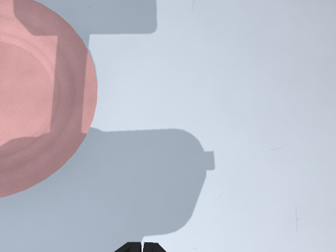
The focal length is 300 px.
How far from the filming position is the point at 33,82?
21.5 centimetres

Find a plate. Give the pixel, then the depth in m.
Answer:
(28, 92), 0.213 m

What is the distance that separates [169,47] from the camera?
0.25 metres

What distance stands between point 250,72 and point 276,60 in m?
0.03

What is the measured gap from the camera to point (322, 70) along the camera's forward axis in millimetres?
280

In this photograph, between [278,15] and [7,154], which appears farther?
[278,15]

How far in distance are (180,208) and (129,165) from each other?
50mm

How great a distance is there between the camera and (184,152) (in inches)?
9.26

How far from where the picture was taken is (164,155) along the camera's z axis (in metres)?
0.23

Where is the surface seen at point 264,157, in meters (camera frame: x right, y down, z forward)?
(0.081, 0.027, 0.250)

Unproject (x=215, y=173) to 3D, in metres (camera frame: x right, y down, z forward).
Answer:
(0.037, 0.038, 0.237)

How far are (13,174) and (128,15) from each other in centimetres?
14.9

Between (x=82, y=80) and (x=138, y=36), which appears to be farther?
(x=138, y=36)

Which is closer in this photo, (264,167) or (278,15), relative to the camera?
(264,167)

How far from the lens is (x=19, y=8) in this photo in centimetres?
21.1

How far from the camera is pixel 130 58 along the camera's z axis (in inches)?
9.43

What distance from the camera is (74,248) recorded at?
20.5 cm

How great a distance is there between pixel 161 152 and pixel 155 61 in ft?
0.25
